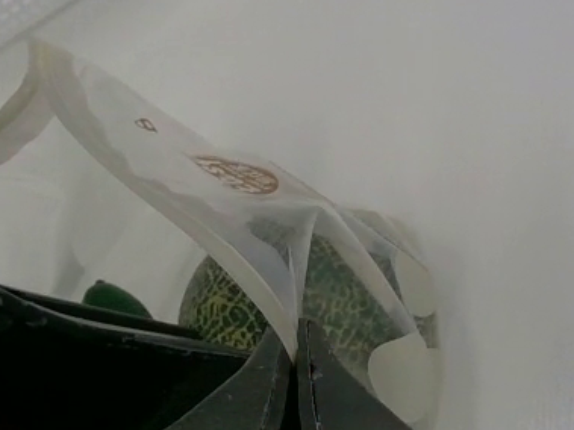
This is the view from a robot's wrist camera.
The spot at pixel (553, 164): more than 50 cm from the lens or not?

Nope

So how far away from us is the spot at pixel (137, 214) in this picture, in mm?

391 mm

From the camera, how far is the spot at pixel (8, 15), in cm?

45.5 cm

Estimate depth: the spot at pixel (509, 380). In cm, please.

31.0 cm

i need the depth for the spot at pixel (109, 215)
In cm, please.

39.4 cm

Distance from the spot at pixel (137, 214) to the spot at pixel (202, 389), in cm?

25.7 cm

